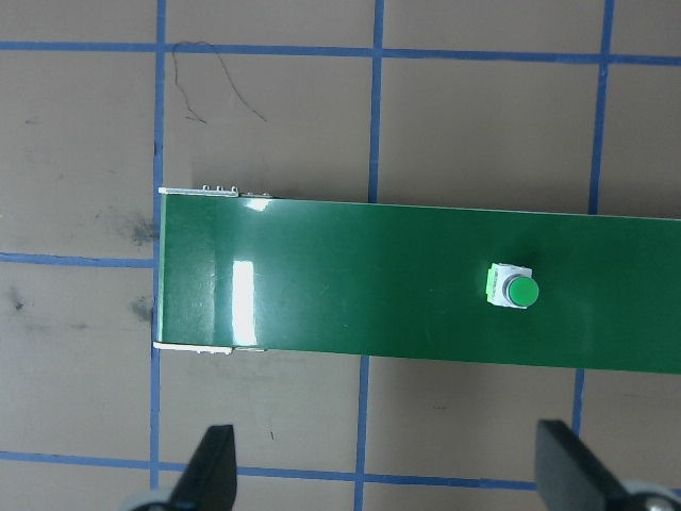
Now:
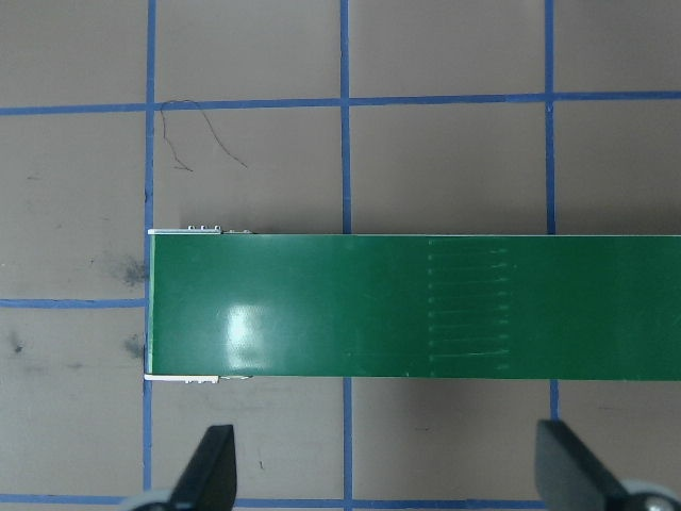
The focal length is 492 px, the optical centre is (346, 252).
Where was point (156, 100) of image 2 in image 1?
[168, 40]
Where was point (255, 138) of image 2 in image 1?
[276, 90]
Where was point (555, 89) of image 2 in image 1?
[612, 51]
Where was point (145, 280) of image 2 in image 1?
[153, 240]
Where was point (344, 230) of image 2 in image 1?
[369, 197]
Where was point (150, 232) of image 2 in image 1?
[161, 191]
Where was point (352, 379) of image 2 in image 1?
[368, 355]
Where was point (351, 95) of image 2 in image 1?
[385, 45]
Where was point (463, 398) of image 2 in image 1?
[484, 378]
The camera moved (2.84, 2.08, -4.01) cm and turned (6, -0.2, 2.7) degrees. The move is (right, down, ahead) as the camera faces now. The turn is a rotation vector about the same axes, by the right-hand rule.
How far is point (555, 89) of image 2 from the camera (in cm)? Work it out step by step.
Same point in image 1: (612, 51)
Lens distortion: small
Corrected for the turn = (612, 51) rotated by (-6, 0.2, -2.7) degrees = (596, 97)
Parallax in x = 596 - 555 = 41 px
Pixels from centre = 596 - 346 = 250 px
Depth = (focal length · move right - pixels from centre · move ahead) / parallax = (492 · 2.84 - 250 · (-4.01)) / 41 = (1397.28 - (-1002.5)) / 41 = 2399.78 / 41 = 58.5 cm
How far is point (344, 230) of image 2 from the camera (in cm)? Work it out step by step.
Same point in image 1: (369, 197)
Lens distortion: small
Corrected for the turn = (369, 197) rotated by (-6, 0.2, -2.7) degrees = (369, 248)
Parallax in x = 369 - 344 = 25 px
Pixels from centre = 369 - 346 = 23 px
Depth = (focal length · move right - pixels from centre · move ahead) / parallax = (492 · 2.84 - 23 · (-4.01)) / 25 = (1397.28 - (-92.23)) / 25 = 1489.51 / 25 = 59.6 cm
